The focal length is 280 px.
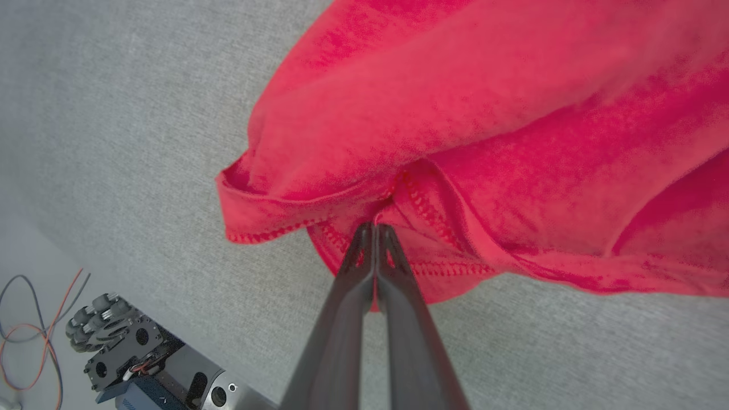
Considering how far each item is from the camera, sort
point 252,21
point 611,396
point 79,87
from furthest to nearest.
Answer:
point 79,87, point 252,21, point 611,396

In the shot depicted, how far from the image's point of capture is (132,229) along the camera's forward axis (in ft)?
0.55

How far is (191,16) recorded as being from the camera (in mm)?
147

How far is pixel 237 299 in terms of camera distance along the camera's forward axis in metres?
0.15

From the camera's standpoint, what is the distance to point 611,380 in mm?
104

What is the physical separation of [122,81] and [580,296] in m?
0.26

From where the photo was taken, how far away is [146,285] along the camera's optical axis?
172 millimetres

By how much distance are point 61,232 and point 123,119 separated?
4.42 inches

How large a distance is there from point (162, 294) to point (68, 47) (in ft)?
0.58

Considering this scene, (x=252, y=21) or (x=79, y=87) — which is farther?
(x=79, y=87)

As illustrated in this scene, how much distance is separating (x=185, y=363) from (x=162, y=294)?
32.3 centimetres

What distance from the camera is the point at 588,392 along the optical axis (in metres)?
0.11

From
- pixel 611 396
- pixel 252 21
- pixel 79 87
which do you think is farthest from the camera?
pixel 79 87

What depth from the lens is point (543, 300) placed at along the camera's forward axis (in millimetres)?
109

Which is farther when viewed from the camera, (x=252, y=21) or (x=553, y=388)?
(x=252, y=21)

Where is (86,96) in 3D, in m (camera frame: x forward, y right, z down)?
(0.172, -0.179, -0.069)

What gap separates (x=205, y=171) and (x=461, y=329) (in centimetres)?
14.7

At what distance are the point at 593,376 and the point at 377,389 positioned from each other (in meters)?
0.09

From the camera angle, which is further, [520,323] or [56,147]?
[56,147]

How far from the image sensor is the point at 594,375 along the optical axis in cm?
10.6

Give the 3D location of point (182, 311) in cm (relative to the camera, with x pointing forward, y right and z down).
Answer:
(16.4, -10.9, 6.4)

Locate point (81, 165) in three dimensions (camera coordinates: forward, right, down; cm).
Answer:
(17.7, -18.7, -2.5)

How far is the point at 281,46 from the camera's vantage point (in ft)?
0.44
